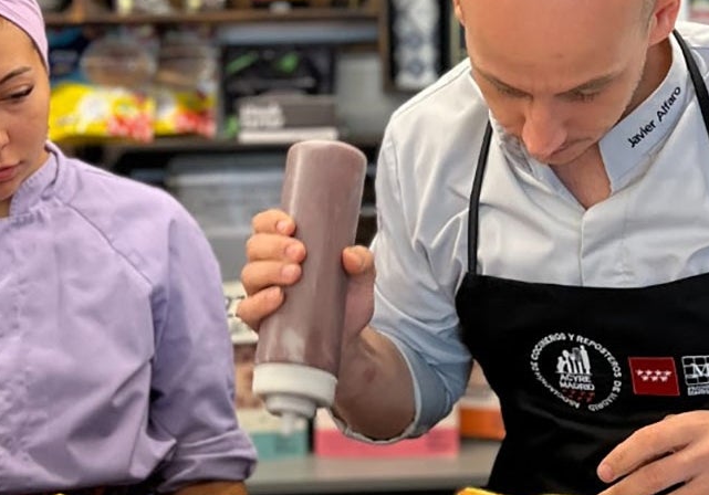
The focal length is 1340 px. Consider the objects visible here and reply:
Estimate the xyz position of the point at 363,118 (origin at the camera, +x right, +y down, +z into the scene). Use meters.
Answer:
(0.02, -0.34, 3.60)

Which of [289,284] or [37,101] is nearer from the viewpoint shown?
[289,284]

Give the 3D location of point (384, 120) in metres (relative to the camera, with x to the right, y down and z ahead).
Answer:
(0.08, -0.34, 3.60)

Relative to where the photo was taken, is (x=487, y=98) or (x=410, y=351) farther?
(x=410, y=351)

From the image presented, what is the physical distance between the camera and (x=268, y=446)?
3.04 m

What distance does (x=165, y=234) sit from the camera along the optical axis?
2082 mm

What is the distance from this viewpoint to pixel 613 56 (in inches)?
57.8

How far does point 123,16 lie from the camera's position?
332cm

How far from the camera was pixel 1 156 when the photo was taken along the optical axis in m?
1.91

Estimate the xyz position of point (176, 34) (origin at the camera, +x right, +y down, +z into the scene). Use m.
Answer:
(-0.46, -0.55, 3.54)

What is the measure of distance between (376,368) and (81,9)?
1775 millimetres

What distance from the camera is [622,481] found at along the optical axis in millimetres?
1520

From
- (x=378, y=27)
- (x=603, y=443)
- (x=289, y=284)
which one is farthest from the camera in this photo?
(x=378, y=27)

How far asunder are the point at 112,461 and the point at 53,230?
35 centimetres

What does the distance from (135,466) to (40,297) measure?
28cm

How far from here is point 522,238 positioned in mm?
1873

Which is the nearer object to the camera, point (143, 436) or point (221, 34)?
point (143, 436)

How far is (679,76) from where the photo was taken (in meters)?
1.82

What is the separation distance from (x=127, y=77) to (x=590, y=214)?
1.89 metres

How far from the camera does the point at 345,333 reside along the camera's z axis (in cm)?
171

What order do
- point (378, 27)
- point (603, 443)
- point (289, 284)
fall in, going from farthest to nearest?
point (378, 27), point (603, 443), point (289, 284)

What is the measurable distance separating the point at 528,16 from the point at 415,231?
591 mm

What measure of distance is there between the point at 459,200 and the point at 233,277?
4.87ft
